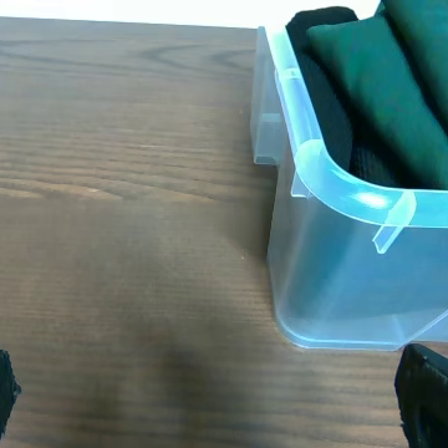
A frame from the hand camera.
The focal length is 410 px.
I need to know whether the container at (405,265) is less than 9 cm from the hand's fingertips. no
